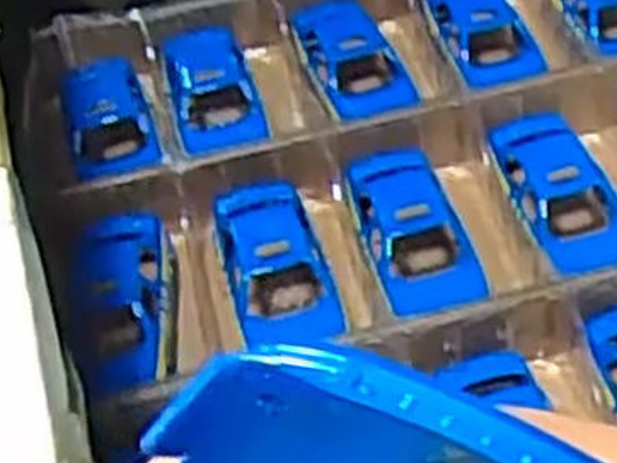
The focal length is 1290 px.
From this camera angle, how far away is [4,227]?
0.371 meters

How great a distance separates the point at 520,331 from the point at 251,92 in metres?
0.235

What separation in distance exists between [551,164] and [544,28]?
18.0 centimetres

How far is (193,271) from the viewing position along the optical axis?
666 millimetres

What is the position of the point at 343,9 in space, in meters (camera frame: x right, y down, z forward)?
(0.021, -0.135, 0.781)

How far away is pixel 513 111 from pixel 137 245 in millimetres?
213

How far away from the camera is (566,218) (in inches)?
26.28

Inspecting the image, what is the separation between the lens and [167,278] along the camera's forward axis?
650 millimetres

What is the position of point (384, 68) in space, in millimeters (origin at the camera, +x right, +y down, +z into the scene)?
(45, -97, 770)

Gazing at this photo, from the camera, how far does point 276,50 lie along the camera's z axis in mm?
784

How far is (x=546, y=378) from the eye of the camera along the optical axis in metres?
0.592

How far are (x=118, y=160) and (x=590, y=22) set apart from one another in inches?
11.44

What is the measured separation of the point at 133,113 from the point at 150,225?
92mm

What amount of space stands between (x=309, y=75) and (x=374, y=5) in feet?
0.239

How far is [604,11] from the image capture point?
0.761 m

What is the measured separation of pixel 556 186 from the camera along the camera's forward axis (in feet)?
2.118

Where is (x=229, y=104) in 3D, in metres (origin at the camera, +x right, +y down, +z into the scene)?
(-0.046, -0.074, 0.760)

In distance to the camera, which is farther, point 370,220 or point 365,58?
point 365,58

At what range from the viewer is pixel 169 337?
0.618 meters
